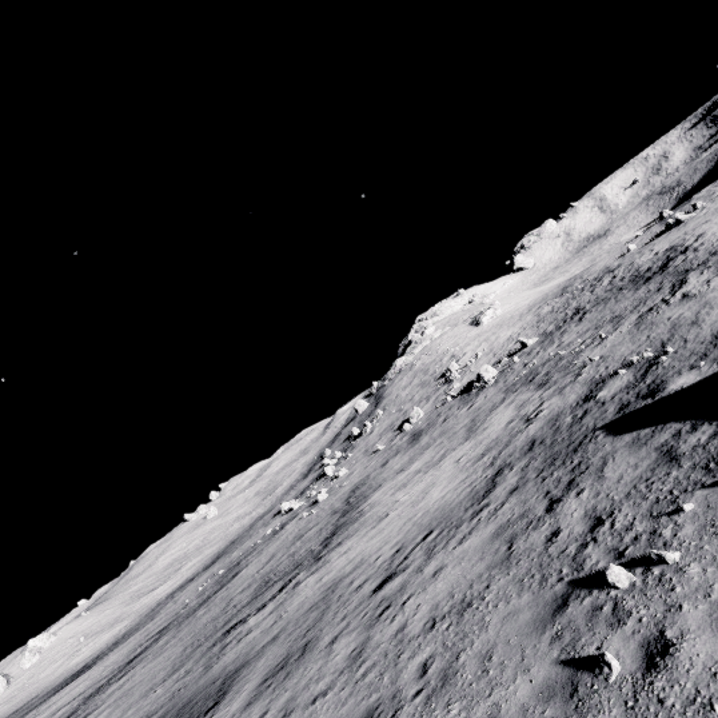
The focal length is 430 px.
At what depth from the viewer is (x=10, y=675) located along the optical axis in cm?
6012

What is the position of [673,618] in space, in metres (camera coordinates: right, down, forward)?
(4.11, 3.43, 5.92)

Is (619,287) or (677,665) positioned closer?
(677,665)

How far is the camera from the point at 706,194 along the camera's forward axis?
58675 millimetres

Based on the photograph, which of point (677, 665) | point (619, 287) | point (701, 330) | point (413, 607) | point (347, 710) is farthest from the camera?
point (619, 287)

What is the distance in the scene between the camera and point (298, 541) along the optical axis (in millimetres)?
29310

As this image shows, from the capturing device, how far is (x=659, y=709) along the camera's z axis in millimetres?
4956

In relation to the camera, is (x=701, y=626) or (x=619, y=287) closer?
(x=701, y=626)

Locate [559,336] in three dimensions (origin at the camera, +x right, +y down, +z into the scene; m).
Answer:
(16.18, -1.73, 35.75)

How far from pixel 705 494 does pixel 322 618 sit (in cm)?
1105

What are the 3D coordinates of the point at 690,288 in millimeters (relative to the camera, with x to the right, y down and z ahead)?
(16287, -3428, 22125)

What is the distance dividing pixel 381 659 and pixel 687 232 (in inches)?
1803

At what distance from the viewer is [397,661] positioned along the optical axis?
352 inches

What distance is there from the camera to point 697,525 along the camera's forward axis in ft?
23.8

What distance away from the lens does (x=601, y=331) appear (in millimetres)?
26920

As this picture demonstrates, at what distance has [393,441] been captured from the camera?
4644 cm

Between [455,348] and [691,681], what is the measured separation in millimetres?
73823

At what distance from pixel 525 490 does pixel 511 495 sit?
48 cm

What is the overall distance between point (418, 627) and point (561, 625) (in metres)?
3.65

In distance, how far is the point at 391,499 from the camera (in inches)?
899

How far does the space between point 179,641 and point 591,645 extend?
2546 cm

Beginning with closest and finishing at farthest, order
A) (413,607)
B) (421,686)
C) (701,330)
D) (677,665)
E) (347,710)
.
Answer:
(677,665) → (421,686) → (347,710) → (413,607) → (701,330)

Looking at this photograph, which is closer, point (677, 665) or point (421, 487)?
point (677, 665)
